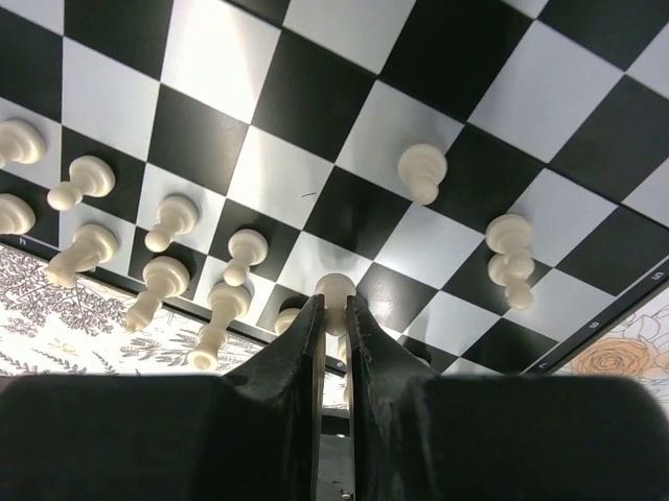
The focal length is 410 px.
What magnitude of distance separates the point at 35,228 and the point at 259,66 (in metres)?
0.128

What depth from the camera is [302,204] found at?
0.154m

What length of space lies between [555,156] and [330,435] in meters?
0.231

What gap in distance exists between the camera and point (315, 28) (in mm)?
118

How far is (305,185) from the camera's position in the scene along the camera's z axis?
0.150 meters

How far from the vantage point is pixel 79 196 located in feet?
0.472

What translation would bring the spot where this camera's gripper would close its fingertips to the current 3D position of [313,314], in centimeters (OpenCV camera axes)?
(-0.6, -0.1, -2.5)

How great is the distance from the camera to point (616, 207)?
0.141 m

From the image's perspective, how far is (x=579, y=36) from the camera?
0.112 meters

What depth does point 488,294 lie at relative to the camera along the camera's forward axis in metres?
0.171

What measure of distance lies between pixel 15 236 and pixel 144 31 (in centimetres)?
11.9

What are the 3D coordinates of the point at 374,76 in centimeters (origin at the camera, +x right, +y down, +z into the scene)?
(1.1, -5.4, 12.4)

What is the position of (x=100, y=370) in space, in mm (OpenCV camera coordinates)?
(-157, 76, 268)

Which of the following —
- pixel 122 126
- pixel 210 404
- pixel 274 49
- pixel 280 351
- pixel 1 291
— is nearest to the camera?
pixel 210 404

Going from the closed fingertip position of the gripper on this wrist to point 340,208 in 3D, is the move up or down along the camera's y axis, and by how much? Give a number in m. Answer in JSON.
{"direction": "up", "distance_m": 0.037}

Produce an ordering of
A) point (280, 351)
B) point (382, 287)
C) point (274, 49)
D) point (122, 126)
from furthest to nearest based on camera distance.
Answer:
1. point (382, 287)
2. point (122, 126)
3. point (274, 49)
4. point (280, 351)

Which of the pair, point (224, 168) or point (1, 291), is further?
point (1, 291)

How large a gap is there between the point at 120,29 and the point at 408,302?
0.470ft

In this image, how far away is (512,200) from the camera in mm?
144

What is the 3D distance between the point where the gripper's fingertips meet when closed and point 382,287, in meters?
0.033

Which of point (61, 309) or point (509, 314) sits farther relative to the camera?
point (61, 309)

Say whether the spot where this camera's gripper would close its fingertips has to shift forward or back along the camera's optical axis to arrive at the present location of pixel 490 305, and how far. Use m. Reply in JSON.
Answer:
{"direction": "forward", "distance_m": 0.026}

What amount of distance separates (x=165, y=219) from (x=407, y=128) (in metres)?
0.093

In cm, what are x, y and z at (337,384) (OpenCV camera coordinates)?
(-0.1, 7.9, 24.8)

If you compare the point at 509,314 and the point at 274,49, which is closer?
the point at 274,49

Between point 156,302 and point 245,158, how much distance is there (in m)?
0.070

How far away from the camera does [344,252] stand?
166 millimetres
